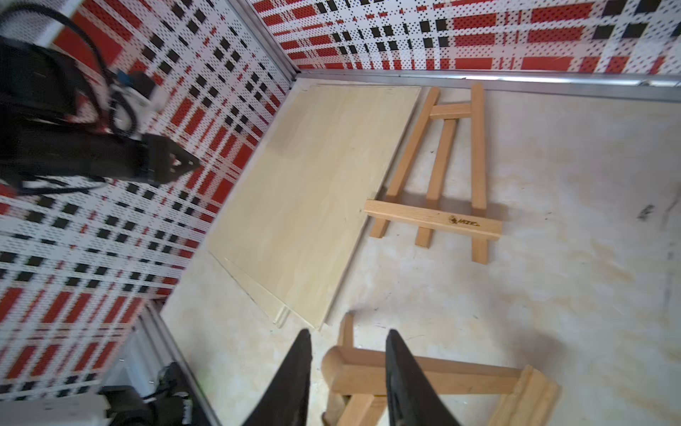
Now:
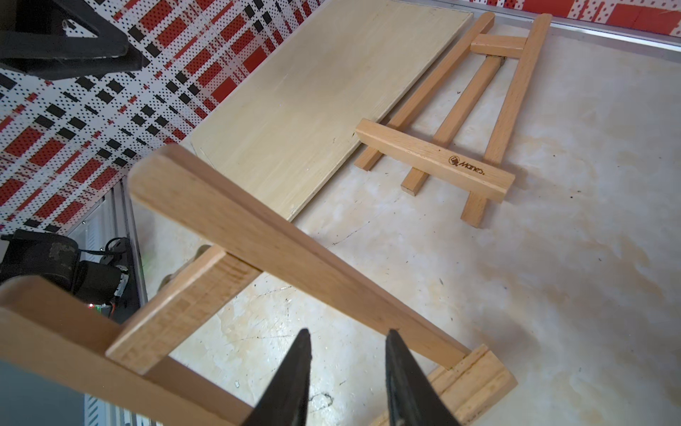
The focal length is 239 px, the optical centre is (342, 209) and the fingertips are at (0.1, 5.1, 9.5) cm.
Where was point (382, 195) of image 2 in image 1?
[400, 255]
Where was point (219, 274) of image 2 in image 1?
[369, 413]
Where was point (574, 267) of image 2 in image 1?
[567, 274]
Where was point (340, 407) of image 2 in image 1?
out of view
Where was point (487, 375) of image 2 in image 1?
[539, 390]
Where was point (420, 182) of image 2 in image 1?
[429, 237]
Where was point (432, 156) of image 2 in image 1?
[434, 219]
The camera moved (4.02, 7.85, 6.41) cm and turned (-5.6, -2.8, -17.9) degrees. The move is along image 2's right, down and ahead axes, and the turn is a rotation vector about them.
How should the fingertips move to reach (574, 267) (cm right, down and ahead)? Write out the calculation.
In image 1: (567, 274)
Lens distortion: small
Corrected for the turn = (567, 274) rotated by (5.6, 2.8, 17.9) degrees = (553, 320)
Parallax in y = 320 - 267 = 53 px
Pixels from centre = 320 - 209 = 111 px
Depth = (focal length × move down - pixels from centre × move ahead) / parallax = (239 × 7.85 - 111 × 6.41) / 53 = (1876.15 - 711.51) / 53 = 1164.64 / 53 = 22.0 cm
Right of the camera ≈ 21.4 cm
Down from the camera ≈ 5.0 cm
Offset = (right, down, depth) - fingertips = (21.4, 5.0, 22.0) - (0.1, 5.1, 9.5) = (21.3, -0.1, 12.5) cm
Would the fingertips close on that exact spot? no
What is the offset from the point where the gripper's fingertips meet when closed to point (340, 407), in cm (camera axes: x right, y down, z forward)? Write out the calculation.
In image 1: out of view, so can't triangulate
Depth by eye ≈ 24.4 cm
Right of the camera ≈ -0.3 cm
Down from the camera ≈ 18.9 cm
Offset = (right, down, depth) - fingertips = (-0.3, 18.9, 24.4) - (0.1, 5.1, 9.5) = (-0.4, 13.8, 14.9) cm
Would the fingertips close on that exact spot? no
